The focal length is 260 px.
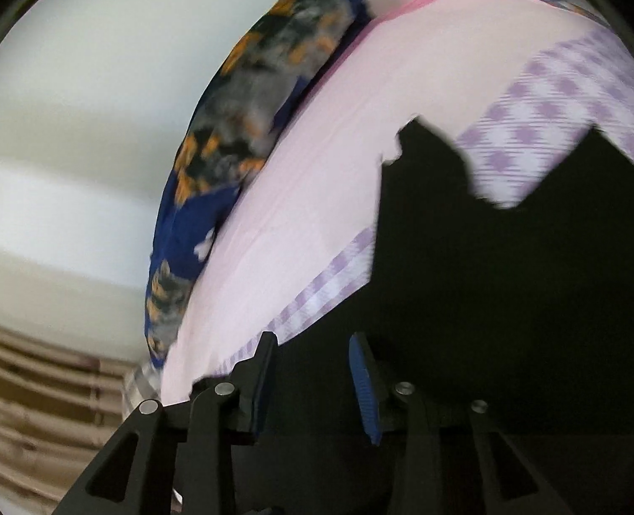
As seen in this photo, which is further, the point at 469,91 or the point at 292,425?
the point at 292,425

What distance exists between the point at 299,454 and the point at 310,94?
407mm

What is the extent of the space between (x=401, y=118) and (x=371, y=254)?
10.3 cm

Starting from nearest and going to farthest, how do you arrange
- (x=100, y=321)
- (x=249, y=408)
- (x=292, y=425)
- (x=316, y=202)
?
(x=249, y=408) < (x=292, y=425) < (x=316, y=202) < (x=100, y=321)

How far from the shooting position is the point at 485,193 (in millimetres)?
97

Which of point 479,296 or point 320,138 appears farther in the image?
point 320,138

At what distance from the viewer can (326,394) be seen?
136 millimetres

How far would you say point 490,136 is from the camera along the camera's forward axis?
99 millimetres

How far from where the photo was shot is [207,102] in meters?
0.294

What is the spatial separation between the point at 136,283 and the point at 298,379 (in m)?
0.745

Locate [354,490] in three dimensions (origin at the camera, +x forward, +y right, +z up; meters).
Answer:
(0.094, 0.021, -0.122)

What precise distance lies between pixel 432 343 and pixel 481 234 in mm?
52

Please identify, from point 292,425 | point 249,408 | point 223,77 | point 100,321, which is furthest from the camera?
point 100,321

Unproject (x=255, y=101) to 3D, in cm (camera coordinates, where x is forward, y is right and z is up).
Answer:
(29.1, -8.0, 20.8)

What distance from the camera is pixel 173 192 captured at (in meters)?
0.381

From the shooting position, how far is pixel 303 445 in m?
0.133

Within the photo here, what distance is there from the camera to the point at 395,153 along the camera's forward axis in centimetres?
15.3

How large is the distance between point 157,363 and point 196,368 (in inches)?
19.58

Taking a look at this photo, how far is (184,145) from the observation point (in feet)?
1.088

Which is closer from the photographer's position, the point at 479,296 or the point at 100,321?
the point at 479,296

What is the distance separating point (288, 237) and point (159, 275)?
40.7cm

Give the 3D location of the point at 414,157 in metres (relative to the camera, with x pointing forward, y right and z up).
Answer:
(0.136, 0.057, 0.059)

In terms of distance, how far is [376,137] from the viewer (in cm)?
17.4
